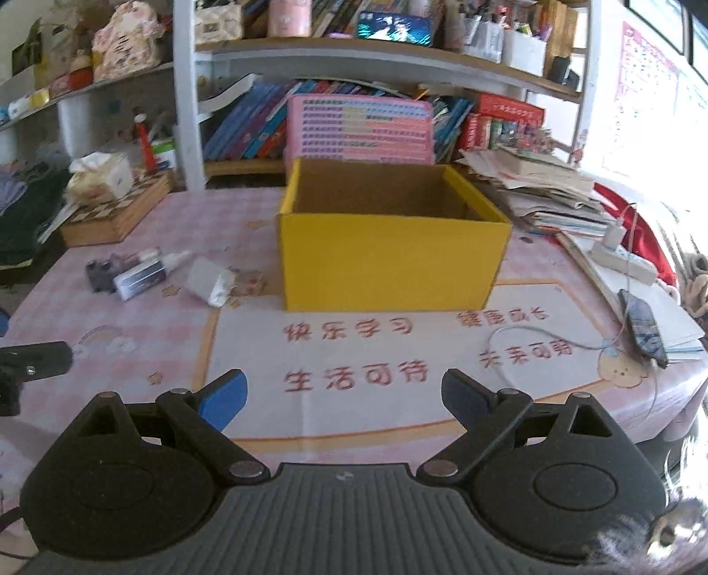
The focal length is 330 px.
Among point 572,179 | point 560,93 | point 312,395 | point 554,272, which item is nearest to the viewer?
point 312,395

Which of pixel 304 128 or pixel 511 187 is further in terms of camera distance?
pixel 304 128

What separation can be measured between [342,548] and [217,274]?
34.8 centimetres

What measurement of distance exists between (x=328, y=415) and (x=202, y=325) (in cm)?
17.7

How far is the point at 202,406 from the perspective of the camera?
3.45 inches

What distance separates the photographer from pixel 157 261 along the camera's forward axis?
38.5cm

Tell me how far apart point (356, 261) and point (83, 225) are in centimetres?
50.6

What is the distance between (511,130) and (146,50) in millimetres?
897

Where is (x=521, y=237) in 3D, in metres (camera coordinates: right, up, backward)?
(0.345, 0.110, -0.564)

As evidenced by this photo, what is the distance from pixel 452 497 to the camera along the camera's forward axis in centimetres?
4.7

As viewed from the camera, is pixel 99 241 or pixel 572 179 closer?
pixel 99 241

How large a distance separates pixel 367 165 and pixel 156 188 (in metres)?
0.457

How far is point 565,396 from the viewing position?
0.280 m

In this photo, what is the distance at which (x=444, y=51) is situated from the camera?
532 millimetres

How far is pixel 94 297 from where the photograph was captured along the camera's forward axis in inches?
14.55

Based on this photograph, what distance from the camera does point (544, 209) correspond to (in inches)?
21.70

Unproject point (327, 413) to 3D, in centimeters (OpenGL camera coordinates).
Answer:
(-1.2, -10.1, -27.0)

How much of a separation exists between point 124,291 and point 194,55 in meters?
0.514

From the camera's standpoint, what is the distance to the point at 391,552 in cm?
3.7

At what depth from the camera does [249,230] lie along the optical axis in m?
0.523

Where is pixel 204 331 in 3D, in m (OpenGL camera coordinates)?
(-0.149, -0.040, -0.338)

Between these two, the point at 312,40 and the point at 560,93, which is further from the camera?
the point at 560,93

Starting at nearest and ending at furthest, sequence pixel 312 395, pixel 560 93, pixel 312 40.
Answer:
pixel 312 395
pixel 312 40
pixel 560 93
